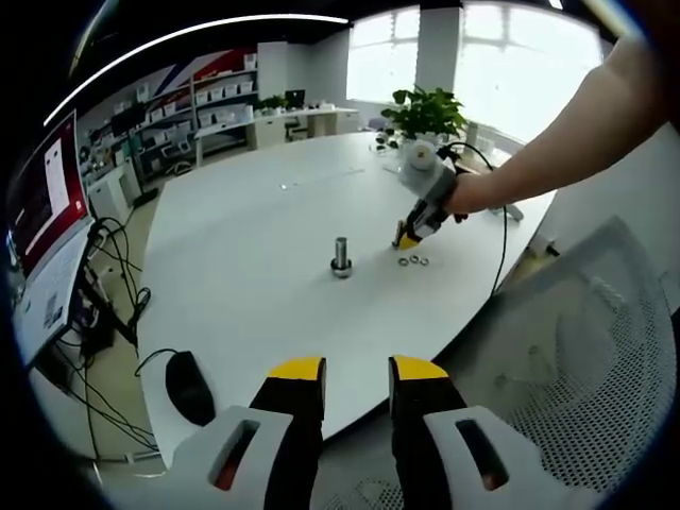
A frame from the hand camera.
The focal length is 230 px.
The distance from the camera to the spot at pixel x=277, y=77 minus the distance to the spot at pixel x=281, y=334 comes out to 3.43 m.
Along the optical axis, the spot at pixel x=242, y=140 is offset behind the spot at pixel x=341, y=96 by 0.61 m.
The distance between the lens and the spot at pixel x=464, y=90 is 1.88 m.
